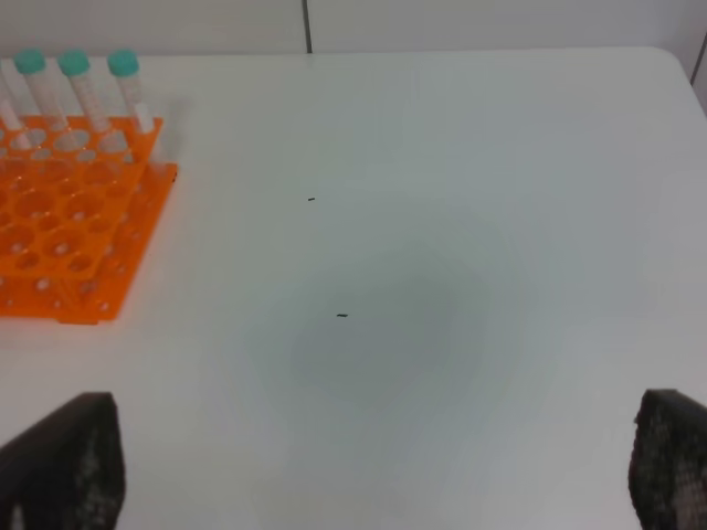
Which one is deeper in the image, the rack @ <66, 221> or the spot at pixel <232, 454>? The farther one is the rack @ <66, 221>.
